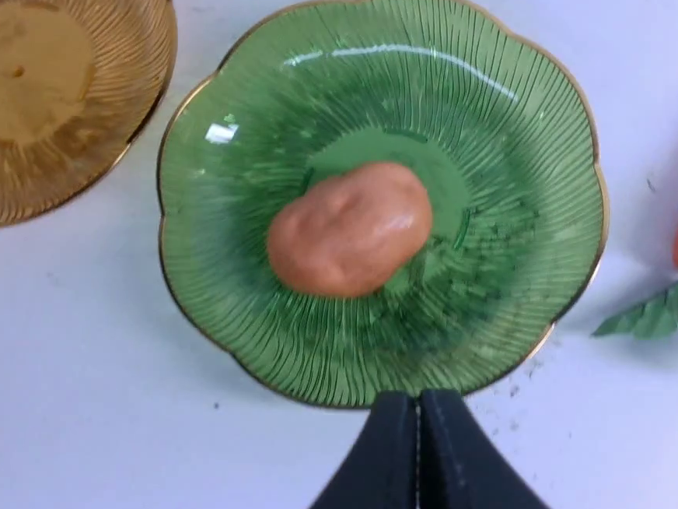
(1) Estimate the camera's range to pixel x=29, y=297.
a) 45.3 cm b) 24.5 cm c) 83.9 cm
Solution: a
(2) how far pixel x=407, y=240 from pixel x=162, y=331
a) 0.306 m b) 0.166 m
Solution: b
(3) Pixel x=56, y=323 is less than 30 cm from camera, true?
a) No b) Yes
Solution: a
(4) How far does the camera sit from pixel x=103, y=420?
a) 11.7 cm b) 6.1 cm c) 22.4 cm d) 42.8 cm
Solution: d
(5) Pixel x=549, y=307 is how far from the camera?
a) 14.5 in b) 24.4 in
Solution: a
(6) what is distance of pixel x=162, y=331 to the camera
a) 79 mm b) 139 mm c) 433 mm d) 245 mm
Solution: c
